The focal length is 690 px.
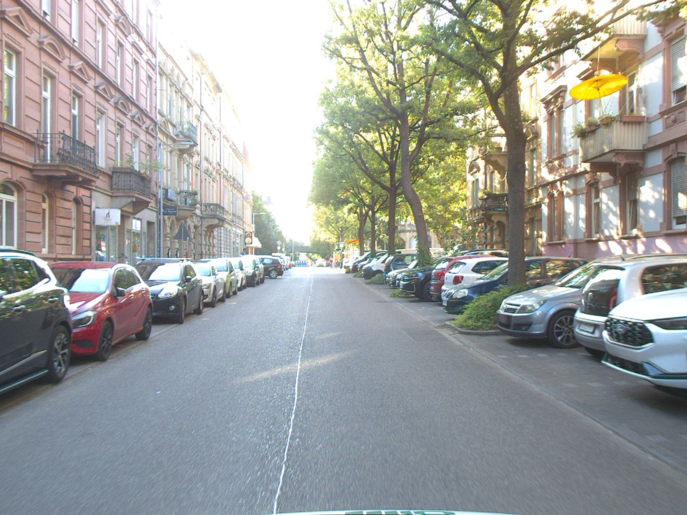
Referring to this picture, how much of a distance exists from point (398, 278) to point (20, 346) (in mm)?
22296

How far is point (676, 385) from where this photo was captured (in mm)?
6625

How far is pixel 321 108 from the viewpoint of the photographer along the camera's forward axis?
1404 inches

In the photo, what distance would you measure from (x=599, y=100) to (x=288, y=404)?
2387 centimetres

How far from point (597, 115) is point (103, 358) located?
23.2 m

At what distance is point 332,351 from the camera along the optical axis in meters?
11.6

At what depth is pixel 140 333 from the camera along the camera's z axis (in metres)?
13.3

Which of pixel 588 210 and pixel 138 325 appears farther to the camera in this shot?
pixel 588 210

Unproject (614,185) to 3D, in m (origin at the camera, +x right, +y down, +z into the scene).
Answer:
(10.28, -2.61, 25.97)

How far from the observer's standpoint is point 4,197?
2024cm

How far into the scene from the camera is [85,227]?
26.5 m

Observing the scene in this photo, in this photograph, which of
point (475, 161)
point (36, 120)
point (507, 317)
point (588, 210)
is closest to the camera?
point (507, 317)

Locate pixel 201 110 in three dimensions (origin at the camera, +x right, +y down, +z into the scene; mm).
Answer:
(-10630, -10480, 52099)

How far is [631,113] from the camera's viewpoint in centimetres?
2246

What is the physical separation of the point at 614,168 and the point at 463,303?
12083mm

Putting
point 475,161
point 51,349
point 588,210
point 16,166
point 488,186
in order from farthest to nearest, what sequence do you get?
point 475,161 > point 488,186 > point 588,210 > point 16,166 > point 51,349

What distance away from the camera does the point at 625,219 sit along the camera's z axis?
25249 millimetres

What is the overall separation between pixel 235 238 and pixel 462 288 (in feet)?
195

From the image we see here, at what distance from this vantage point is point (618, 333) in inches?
298

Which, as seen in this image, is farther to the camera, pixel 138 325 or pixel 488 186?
pixel 488 186

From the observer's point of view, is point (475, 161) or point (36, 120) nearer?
point (36, 120)

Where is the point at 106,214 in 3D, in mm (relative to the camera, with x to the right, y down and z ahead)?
(-9247, -1611, 27361)

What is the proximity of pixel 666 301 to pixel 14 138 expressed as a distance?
1882 centimetres
